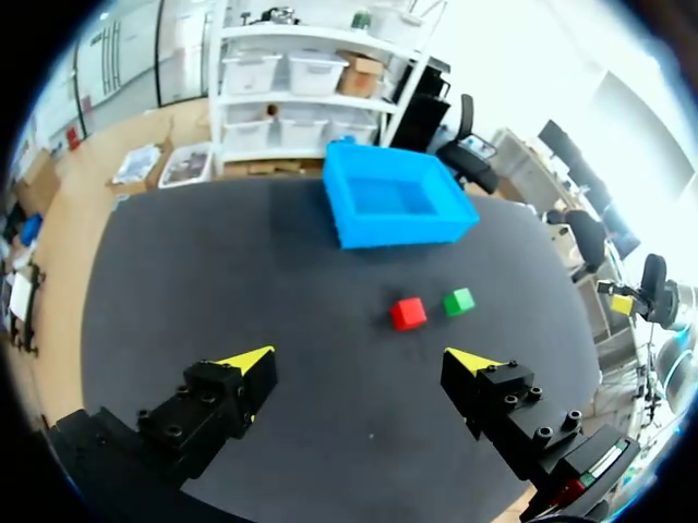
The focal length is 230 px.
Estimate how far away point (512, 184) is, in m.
2.42
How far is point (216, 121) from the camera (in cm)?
92.4
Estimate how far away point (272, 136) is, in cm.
123.6
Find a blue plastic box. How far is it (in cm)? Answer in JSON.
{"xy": [394, 196], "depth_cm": 41.0}
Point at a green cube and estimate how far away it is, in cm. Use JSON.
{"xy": [459, 302], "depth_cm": 29.6}
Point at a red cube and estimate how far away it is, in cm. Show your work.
Pixel: (408, 313)
Endpoints: (393, 318), (424, 309)
Size in the image = √((424 - 393)² + (318 - 309)²) = 32 px
True size ≈ 3.9 cm
Depth = focal length × true size / size in the image = 230 × 3.9 / 32 = 28.0 cm
